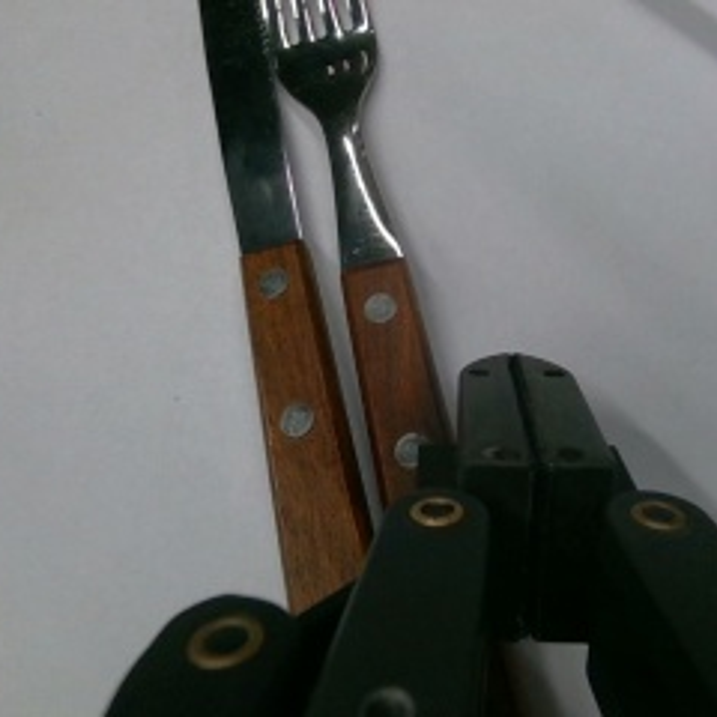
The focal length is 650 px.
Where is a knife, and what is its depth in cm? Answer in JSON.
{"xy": [315, 476], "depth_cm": 10.7}
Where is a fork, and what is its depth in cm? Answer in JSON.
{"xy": [324, 43], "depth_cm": 14.7}
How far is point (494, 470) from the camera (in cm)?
7.3
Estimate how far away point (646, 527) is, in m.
0.066
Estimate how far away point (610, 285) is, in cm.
12.3
